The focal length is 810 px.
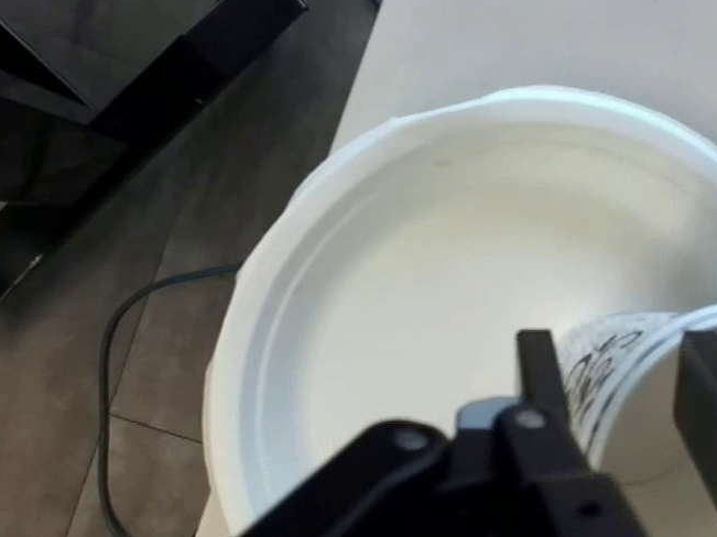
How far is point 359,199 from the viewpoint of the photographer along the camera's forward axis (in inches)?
10.76

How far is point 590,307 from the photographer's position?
0.945 ft

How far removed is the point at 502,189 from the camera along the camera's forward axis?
282 mm

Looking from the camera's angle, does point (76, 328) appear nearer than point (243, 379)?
No

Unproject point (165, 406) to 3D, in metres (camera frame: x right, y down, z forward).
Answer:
(-0.264, 0.193, 1.165)

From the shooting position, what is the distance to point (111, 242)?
1.151 meters

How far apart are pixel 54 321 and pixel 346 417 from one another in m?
0.958

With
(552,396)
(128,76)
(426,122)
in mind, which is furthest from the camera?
(128,76)

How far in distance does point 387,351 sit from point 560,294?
66mm

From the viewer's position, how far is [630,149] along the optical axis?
0.274 meters

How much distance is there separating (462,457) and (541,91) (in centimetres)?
18.2

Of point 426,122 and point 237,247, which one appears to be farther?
point 237,247

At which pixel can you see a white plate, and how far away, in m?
(423, 230), 0.283 m

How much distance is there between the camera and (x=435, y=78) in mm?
290

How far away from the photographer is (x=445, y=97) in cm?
29.1

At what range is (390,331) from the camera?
0.947 feet

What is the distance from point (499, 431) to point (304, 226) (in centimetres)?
15.9

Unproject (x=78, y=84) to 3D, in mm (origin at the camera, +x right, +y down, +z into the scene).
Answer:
(-363, -242, 1139)
